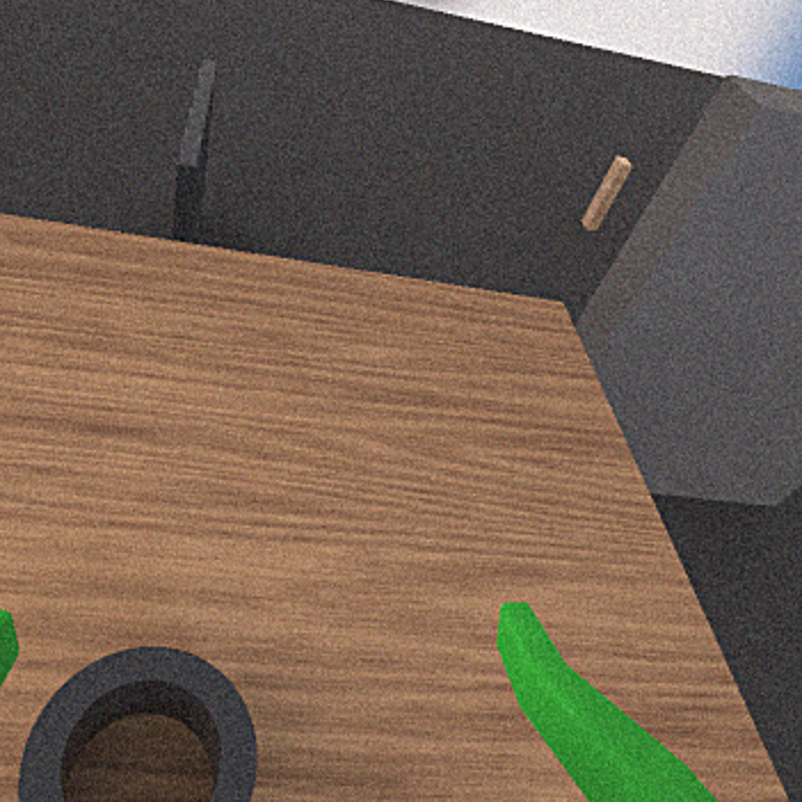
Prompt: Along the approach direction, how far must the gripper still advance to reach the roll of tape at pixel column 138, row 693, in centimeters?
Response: about 18.1 centimeters

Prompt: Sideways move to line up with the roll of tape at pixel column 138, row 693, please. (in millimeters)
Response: left: 84 millimeters

